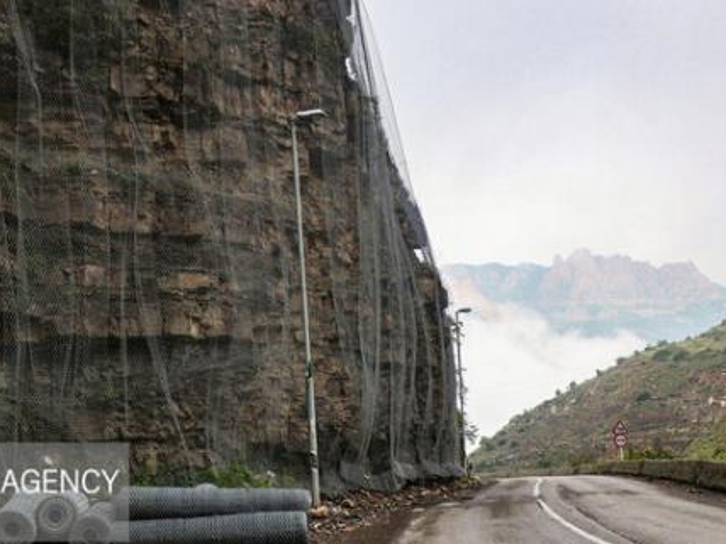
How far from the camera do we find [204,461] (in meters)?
14.2

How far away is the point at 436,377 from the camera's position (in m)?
32.1

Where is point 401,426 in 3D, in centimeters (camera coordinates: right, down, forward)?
(118, 483, 2565)

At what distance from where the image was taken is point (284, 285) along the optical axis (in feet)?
62.9

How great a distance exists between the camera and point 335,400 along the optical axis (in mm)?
22097

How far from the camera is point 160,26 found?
58.6 feet

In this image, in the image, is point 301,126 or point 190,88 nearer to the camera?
point 190,88

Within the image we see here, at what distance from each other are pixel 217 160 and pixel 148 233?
3810 mm

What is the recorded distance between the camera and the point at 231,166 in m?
18.0

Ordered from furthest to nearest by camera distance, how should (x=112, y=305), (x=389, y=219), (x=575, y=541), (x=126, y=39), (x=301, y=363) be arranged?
(x=389, y=219)
(x=301, y=363)
(x=126, y=39)
(x=112, y=305)
(x=575, y=541)

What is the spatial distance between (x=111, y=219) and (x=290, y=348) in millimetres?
6919

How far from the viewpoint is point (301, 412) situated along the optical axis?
66.1 feet

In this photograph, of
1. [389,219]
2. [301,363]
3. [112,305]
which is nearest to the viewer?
[112,305]

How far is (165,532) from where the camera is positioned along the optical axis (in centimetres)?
1063

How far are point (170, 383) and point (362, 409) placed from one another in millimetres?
8225

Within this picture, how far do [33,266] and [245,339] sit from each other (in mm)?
5745

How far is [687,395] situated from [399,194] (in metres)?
47.8

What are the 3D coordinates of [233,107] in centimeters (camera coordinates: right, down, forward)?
(-302, -382, 1875)

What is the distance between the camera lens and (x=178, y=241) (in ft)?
50.0

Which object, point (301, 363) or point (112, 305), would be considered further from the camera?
point (301, 363)

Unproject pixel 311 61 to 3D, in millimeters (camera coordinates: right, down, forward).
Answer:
(-1566, -6329, 24474)

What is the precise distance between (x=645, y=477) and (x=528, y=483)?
16.8ft

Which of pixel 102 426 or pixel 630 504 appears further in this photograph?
pixel 630 504
